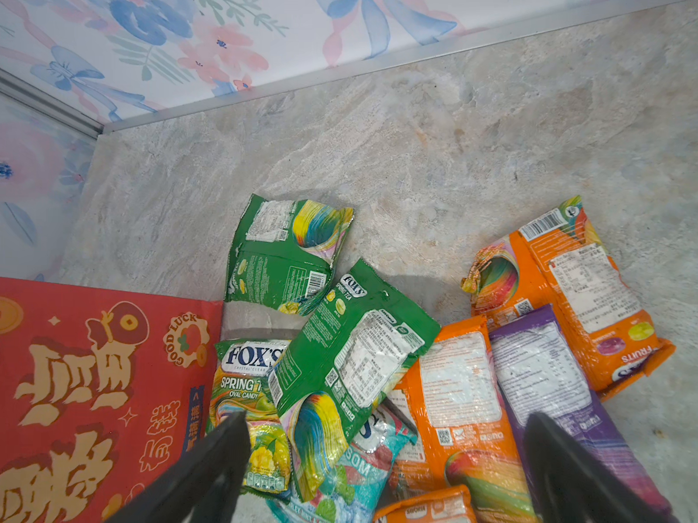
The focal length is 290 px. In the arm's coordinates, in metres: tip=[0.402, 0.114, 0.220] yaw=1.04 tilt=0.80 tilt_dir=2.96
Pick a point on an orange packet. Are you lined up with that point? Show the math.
Orange packet: at (556, 247)
Where the gripper would land, going straight down: (449, 381)
Gap right in the image ≈ 0.093 m
Gap up in the image ≈ 0.098 m
Image right, in the arm's axes = (cos(yaw), sin(yaw)) = (cos(1.04), sin(1.04)) = (0.506, 0.862)
Image up, in the arm's axes = (-sin(yaw), cos(yaw)) = (-0.862, 0.506)
Move = gap right * image right + gap up * image up = 0.093 * (0.506, 0.862) + 0.098 * (-0.862, 0.506) = (-0.037, 0.130) m
Goal = tip + move = (0.402, 0.114) + (-0.037, 0.130) = (0.365, 0.244) m
Distance to move = sqrt((-0.037)^2 + 0.130^2) = 0.135 m
Lined up (within 0.02 m)? 0.135 >= 0.02, so no
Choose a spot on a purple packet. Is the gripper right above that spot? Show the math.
Purple packet: at (542, 382)
Where the gripper would land, going straight down: (449, 381)
Gap right in the image ≈ 0.068 m
Gap up in the image ≈ 0.001 m
Image right, in the arm's axes = (cos(yaw), sin(yaw)) = (cos(1.04), sin(1.04)) = (0.506, 0.862)
Image up, in the arm's axes = (-sin(yaw), cos(yaw)) = (-0.862, 0.506)
Move = gap right * image right + gap up * image up = 0.068 * (0.506, 0.862) + 0.001 * (-0.862, 0.506) = (0.034, 0.059) m
Goal = tip + move = (0.402, 0.114) + (0.034, 0.059) = (0.436, 0.173) m
Distance to move = sqrt(0.034^2 + 0.059^2) = 0.068 m
Lined up (within 0.02 m)? 0.068 >= 0.02, so no
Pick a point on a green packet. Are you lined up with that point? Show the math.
Green packet: at (289, 235)
Where the gripper would land, going straight down: (449, 381)
Gap right in the image ≈ -0.175 m
Gap up in the image ≈ 0.144 m
Image right, in the arm's axes = (cos(yaw), sin(yaw)) = (cos(1.04), sin(1.04)) = (0.506, 0.862)
Image up, in the arm's axes = (-sin(yaw), cos(yaw)) = (-0.862, 0.506)
Move = gap right * image right + gap up * image up = -0.175 * (0.506, 0.862) + 0.144 * (-0.862, 0.506) = (-0.213, -0.078) m
Goal = tip + move = (0.402, 0.114) + (-0.213, -0.078) = (0.189, 0.036) m
Distance to move = sqrt((-0.213)^2 + (-0.078)^2) = 0.227 m
Lined up (within 0.02 m)? 0.227 >= 0.02, so no
